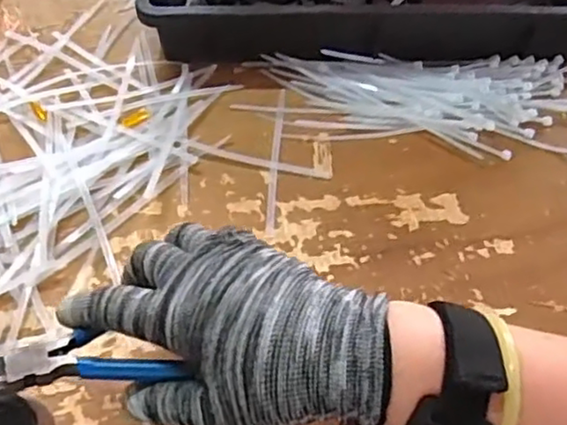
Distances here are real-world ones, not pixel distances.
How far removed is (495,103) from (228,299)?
0.303 metres

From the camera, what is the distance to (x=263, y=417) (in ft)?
0.939

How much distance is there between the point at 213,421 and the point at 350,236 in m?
0.190

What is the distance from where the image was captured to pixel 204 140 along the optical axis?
483 mm

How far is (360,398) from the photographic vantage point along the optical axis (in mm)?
280

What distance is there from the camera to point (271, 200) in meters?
0.459

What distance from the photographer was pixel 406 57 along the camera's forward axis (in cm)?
52.4

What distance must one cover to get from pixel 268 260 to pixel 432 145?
21.4 centimetres

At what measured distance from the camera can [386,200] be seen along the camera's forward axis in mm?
464

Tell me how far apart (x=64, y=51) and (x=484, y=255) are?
0.365 metres

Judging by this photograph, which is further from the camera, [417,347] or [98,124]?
[98,124]

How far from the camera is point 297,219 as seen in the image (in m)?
0.452

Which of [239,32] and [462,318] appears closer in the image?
[462,318]

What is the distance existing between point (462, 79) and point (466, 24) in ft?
0.144

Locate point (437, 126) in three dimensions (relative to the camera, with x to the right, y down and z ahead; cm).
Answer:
(11.7, -6.6, 48.9)

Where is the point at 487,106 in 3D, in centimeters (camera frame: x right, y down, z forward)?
(15.8, -8.3, 49.8)

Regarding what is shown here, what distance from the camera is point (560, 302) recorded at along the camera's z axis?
424 mm

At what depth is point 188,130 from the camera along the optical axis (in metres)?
0.486

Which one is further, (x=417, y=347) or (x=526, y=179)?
(x=526, y=179)

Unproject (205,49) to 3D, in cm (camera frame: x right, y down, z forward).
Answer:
(-6.4, -13.4, 52.3)

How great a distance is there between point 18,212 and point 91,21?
0.665ft
